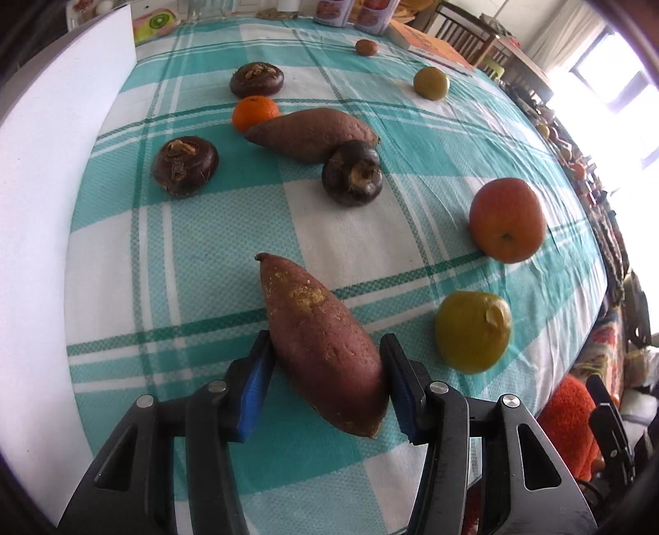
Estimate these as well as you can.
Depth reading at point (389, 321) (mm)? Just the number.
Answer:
143
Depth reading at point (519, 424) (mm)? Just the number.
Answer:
49
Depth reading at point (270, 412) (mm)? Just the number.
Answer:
112
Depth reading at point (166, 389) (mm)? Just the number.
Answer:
101
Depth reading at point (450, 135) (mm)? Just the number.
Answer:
239
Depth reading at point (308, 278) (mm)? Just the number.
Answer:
112
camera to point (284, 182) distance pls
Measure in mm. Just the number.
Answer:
157
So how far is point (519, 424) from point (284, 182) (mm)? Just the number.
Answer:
172
